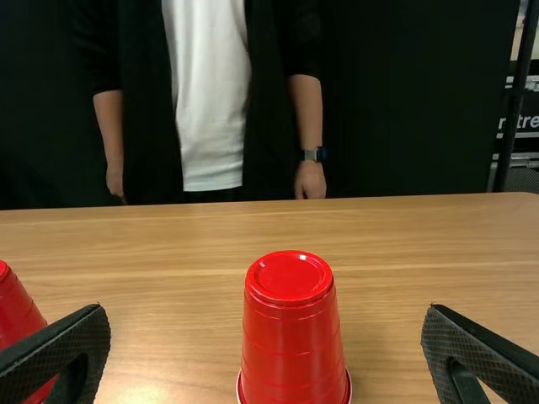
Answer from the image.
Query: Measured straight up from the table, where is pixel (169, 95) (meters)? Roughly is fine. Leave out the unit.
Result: 0.20
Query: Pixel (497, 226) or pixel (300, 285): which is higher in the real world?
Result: pixel (300, 285)
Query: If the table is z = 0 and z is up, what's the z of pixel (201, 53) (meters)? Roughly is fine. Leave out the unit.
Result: 0.27
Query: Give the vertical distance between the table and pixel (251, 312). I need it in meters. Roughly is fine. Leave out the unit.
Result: 0.10
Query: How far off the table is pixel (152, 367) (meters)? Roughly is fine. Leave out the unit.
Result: 0.00
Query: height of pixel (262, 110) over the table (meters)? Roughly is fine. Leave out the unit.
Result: 0.17
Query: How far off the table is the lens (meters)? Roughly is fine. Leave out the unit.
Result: 0.26
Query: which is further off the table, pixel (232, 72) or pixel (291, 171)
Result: pixel (232, 72)
